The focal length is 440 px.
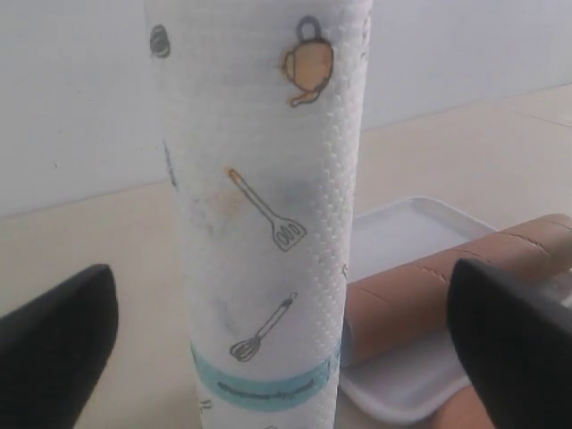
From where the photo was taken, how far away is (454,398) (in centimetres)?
26.8

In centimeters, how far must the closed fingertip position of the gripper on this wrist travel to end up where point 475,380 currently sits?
4.7

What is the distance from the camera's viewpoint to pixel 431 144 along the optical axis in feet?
2.236

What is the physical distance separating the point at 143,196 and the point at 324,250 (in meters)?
0.393

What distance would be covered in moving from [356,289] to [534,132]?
59.3 centimetres

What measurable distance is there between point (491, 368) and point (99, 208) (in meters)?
0.475

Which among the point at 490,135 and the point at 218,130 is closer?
the point at 218,130

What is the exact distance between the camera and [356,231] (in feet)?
1.496

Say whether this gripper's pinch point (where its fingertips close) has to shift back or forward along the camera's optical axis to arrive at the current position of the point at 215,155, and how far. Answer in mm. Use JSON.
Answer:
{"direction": "forward", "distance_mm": 31}

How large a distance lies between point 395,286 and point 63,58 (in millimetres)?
382

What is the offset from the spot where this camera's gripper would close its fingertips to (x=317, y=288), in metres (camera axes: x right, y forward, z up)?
(0.012, 0.065, -0.007)

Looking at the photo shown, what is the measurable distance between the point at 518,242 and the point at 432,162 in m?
0.280

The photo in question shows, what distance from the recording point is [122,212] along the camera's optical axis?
49.0 centimetres

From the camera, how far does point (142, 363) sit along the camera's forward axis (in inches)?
12.03

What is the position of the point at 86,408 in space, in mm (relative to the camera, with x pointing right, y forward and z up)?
(-42, 95, -46)

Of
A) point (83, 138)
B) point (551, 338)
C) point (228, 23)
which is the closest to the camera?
point (551, 338)

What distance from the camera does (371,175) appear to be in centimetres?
57.6

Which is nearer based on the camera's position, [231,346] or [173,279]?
[231,346]

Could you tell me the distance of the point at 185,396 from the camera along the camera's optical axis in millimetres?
282

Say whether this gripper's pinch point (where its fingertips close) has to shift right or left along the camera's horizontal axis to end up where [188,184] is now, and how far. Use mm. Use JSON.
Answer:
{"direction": "left", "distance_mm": 37}

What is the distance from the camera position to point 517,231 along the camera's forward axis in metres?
0.365

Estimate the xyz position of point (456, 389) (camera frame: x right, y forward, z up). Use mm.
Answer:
(109, 283, -124)

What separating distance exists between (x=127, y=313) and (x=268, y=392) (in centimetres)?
11.4

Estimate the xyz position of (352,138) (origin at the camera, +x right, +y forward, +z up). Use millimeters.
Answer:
(25, 163, 21)

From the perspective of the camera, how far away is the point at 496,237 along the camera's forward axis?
0.361 m

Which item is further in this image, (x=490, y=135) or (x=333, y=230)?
(x=490, y=135)

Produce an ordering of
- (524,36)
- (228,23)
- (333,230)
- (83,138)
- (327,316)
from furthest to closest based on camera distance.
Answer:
(524,36) → (83,138) → (327,316) → (333,230) → (228,23)
